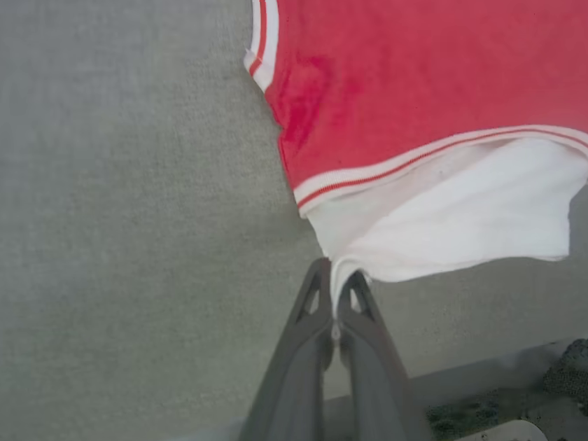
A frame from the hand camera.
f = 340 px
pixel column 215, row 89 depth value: 215 millimetres
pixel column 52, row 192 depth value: 210 millimetres
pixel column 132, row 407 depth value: 216 millimetres
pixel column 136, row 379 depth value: 214 millimetres
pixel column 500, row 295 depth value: 232 millimetres
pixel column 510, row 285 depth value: 230 millimetres
